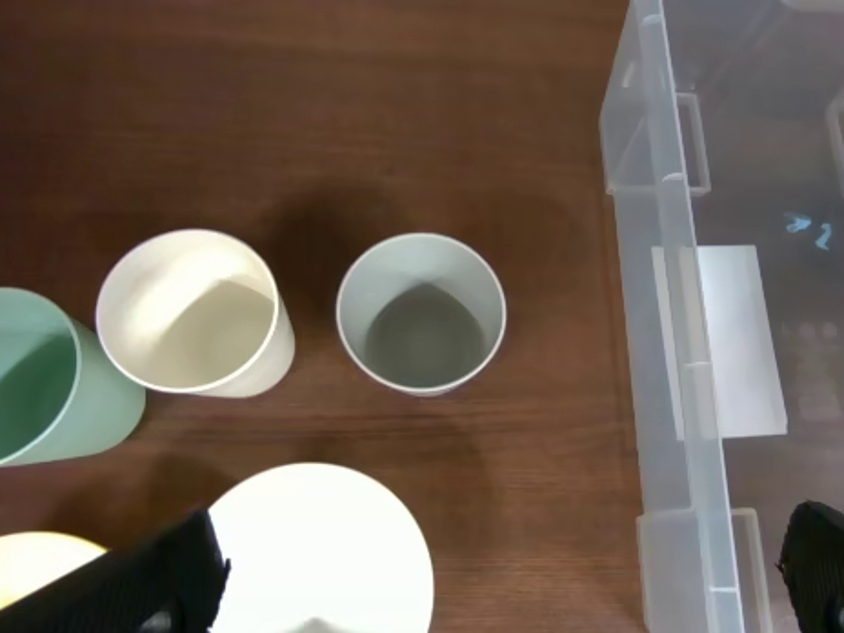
Question: Which sideways direction, as seen in the image, moves the gripper away from the green cup at pixel [31, 402]?
A: left
B: right
Answer: B

Question: Which is closer to the robot gripper's fingertips: the white plate at pixel [319, 535], or the whitish cup at pixel [193, 328]?
A: the whitish cup
B: the white plate
Answer: B

Question: relative to the white plate at pixel [319, 535], is the green cup at pixel [31, 402] down or up in the photo
A: down
B: up
Answer: B

